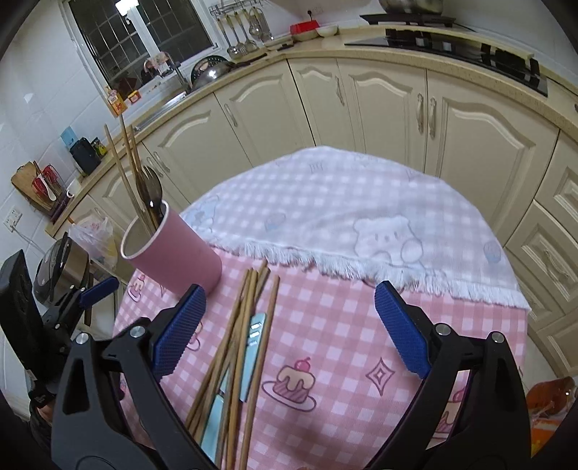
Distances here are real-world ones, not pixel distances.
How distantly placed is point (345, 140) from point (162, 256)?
1.068 metres

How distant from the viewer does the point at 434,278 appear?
7.12 inches

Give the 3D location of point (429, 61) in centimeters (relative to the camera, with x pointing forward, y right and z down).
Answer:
(38.9, 36.8, -42.9)

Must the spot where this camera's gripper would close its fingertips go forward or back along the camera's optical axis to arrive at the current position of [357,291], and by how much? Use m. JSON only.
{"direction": "forward", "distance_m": 0.078}

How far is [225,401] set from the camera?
16.1 centimetres

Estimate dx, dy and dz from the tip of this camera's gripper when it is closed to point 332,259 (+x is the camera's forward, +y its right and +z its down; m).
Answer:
(0.101, 0.042, 0.002)

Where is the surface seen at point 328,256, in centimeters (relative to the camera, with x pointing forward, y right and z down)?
(23.5, 4.0, 3.6)

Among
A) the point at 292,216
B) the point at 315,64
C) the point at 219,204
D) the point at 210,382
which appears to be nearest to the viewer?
the point at 210,382

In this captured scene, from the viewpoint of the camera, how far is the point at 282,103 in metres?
1.134

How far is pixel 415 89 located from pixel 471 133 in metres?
0.215

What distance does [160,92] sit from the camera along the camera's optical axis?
46.45 inches

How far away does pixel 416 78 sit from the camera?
0.476 m

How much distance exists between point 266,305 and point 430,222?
20.6 centimetres

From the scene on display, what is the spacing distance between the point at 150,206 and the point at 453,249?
34.5cm

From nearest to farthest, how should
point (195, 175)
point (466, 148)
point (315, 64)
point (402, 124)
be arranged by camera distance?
point (466, 148) → point (402, 124) → point (315, 64) → point (195, 175)

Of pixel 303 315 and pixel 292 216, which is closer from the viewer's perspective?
pixel 303 315

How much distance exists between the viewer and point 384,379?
5.71 inches

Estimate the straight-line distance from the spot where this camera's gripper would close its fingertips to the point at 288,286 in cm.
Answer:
11.1

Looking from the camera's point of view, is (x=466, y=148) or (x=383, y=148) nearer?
(x=466, y=148)

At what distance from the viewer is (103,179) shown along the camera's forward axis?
2.751ft

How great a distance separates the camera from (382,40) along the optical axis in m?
0.619

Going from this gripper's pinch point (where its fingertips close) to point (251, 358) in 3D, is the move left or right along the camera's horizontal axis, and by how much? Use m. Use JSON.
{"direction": "left", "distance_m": 0.040}

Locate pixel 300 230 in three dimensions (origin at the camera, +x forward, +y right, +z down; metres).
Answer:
(0.273, 0.012, 0.010)

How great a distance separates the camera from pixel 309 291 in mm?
224

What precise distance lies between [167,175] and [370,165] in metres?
1.079

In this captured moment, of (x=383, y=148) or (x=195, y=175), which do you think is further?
(x=195, y=175)

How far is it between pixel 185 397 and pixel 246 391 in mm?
87
